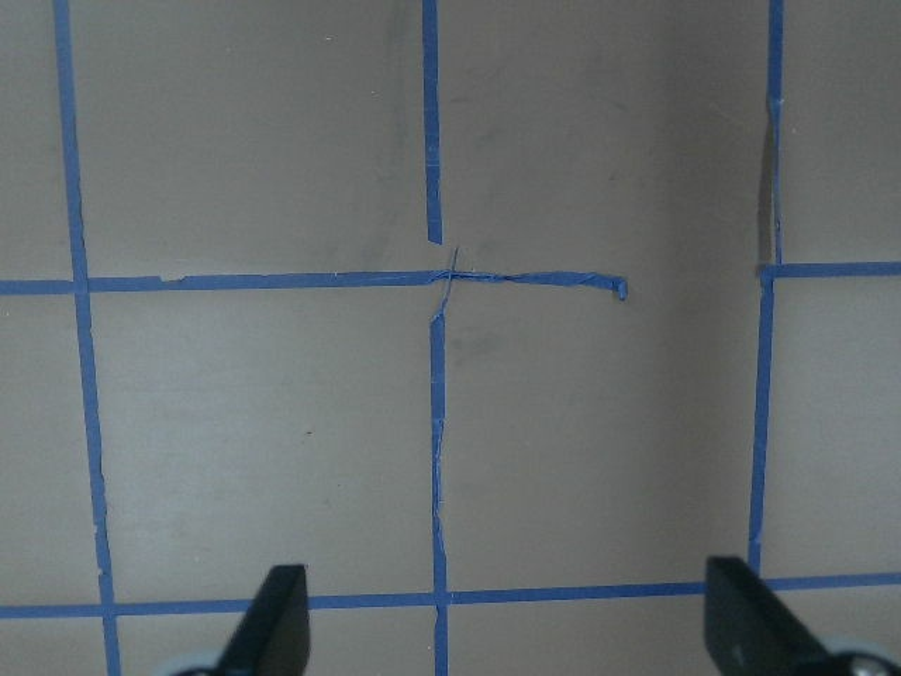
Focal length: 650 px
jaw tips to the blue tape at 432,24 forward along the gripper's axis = 300 mm
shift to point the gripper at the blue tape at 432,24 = left: 28 mm and up: 238 mm
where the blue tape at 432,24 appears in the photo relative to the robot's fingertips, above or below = above
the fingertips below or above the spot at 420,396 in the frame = below
